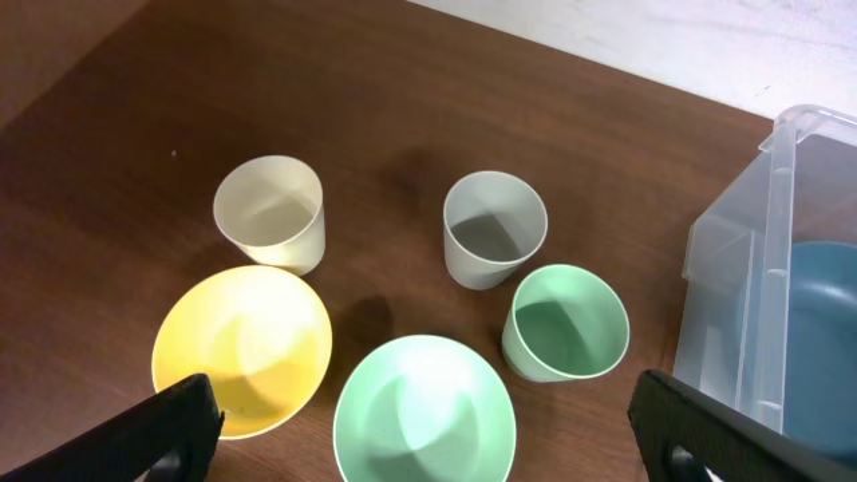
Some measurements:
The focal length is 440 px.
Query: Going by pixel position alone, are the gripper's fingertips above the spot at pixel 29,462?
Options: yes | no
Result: yes
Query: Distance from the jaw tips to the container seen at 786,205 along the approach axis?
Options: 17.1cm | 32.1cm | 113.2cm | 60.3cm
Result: 17.1cm
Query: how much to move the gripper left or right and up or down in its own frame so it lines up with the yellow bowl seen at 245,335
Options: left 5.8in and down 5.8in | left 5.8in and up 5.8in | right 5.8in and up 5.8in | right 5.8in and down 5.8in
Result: left 5.8in and down 5.8in
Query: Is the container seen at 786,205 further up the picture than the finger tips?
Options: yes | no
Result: yes
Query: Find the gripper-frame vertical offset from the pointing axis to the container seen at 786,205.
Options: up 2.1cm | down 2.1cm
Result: down 2.1cm
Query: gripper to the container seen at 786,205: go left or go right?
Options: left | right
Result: right
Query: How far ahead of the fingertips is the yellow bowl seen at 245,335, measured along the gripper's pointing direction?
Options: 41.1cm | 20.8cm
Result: 20.8cm
